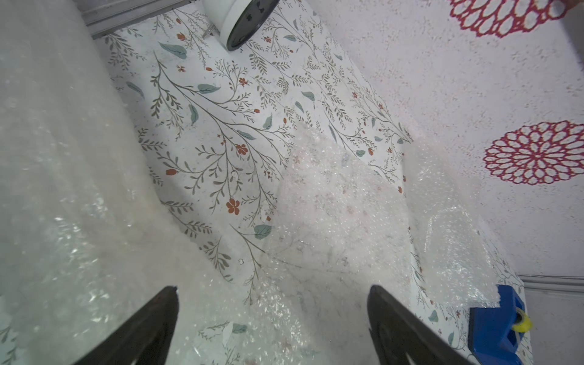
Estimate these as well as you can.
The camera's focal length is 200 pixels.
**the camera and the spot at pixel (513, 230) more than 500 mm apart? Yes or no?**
Yes.

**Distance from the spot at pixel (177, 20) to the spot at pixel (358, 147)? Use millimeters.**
Straight line: 347 mm.

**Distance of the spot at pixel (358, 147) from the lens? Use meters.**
It's 0.393 m away.

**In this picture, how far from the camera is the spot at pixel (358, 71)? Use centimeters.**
It's 46.6 cm away.

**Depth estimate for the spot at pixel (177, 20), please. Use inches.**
Depth: 11.0 in.

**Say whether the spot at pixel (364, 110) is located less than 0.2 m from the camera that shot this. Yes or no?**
No.

